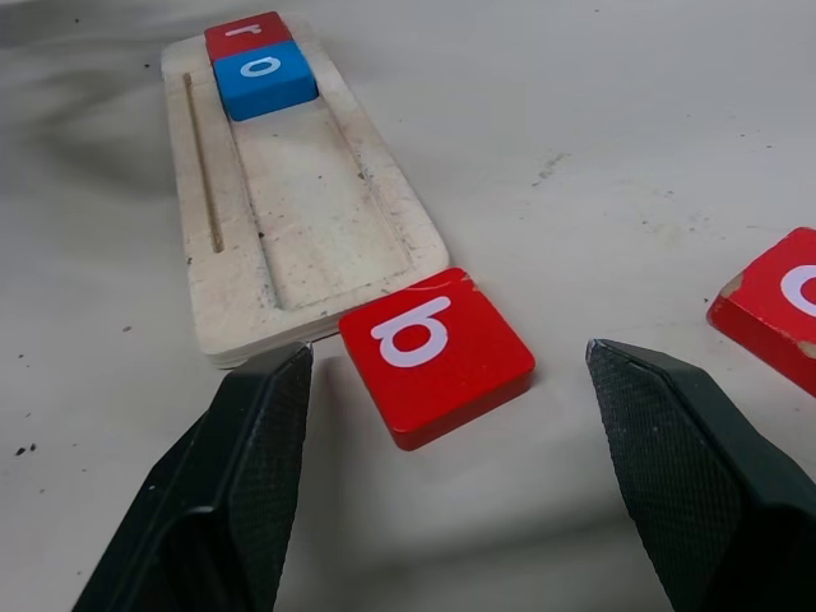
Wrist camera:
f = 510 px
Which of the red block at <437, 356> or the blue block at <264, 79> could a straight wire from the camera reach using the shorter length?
the red block
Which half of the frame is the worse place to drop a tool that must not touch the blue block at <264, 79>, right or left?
left
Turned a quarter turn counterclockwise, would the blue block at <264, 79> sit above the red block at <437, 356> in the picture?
no
